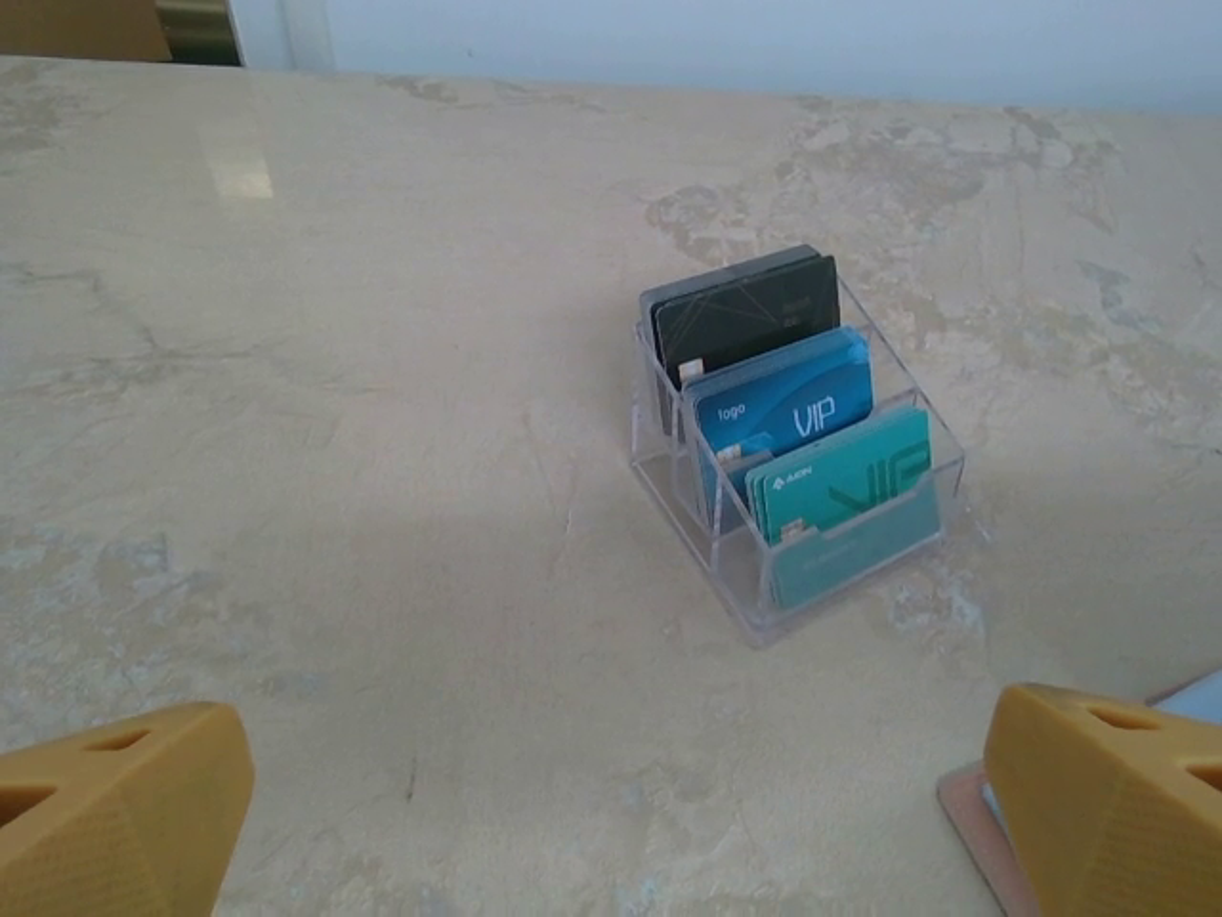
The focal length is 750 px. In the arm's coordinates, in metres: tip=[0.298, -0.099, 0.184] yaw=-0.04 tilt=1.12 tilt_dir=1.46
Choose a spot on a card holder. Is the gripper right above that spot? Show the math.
Card holder: at (774, 587)
Spot straight below the gripper: (529, 903)
Error right in the image ≈ 0.083 m
Error up in the image ≈ 0.101 m
Image right, in the arm's axes = (cos(yaw), sin(yaw)) = (cos(-0.04), sin(-0.04)) = (0.999, -0.040)
Image up, in the arm's axes = (-sin(yaw), cos(yaw)) = (0.040, 0.999)
Move = error right · image right + error up · image up = 0.083 · (0.999, -0.040) + 0.101 · (0.040, 0.999) = (0.087, 0.098) m
Target = tip + move = (0.298, -0.099) + (0.087, 0.098) = (0.385, -0.001) m
Distance to move = √(0.087² + 0.098²) = 0.131 m
Lined up (within 0.02 m)? 0.131 ≥ 0.02, so no
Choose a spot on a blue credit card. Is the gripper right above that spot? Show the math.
Blue credit card: at (766, 405)
Spot straight below the gripper: (529, 903)
Error right in the image ≈ 0.077 m
Error up in the image ≈ 0.160 m
Image right, in the arm's axes = (cos(yaw), sin(yaw)) = (cos(-0.04), sin(-0.04)) = (0.999, -0.040)
Image up, in the arm's axes = (-sin(yaw), cos(yaw)) = (0.040, 0.999)
Move = error right · image right + error up · image up = 0.077 · (0.999, -0.040) + 0.160 · (0.040, 0.999) = (0.083, 0.157) m
Target = tip + move = (0.298, -0.099) + (0.083, 0.157) = (0.381, 0.058) m
Distance to move = √(0.083² + 0.157²) = 0.178 m
Lined up (within 0.02 m)? 0.178 ≥ 0.02, so no
